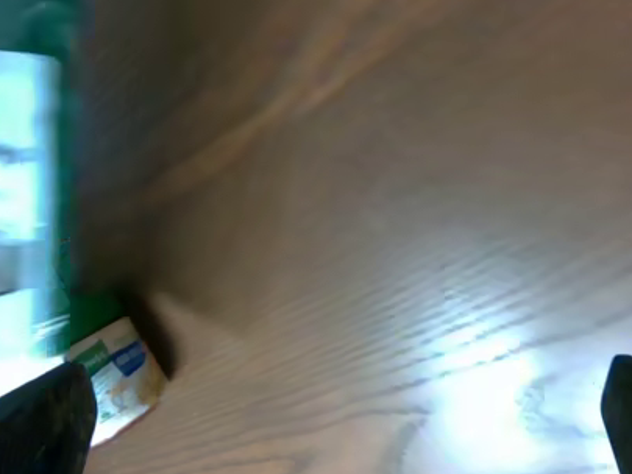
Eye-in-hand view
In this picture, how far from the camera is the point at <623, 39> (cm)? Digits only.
20.0
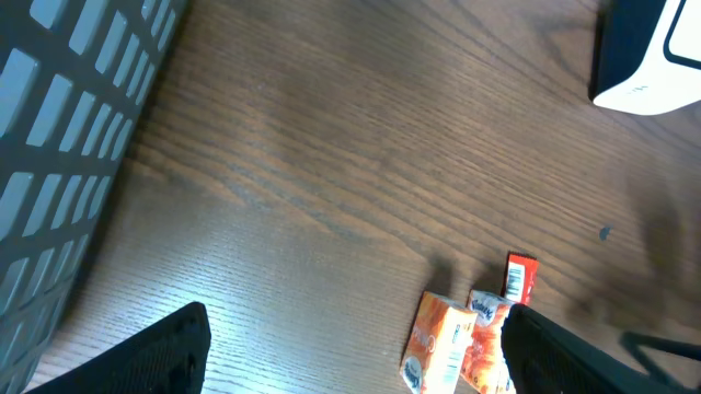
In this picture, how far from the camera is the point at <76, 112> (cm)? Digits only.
14.1
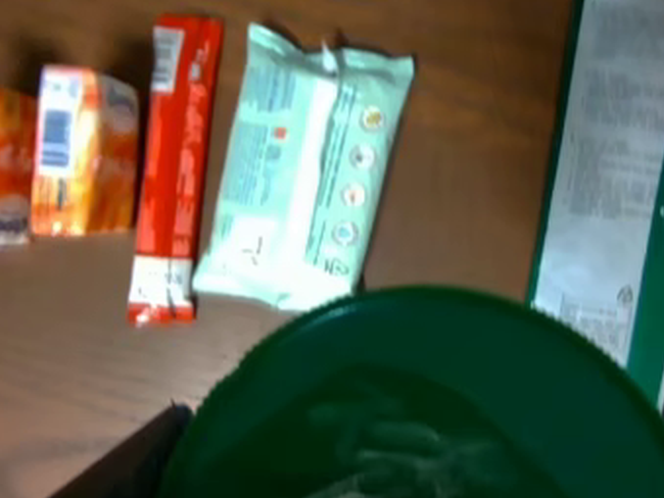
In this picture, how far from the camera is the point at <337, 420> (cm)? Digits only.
7.7
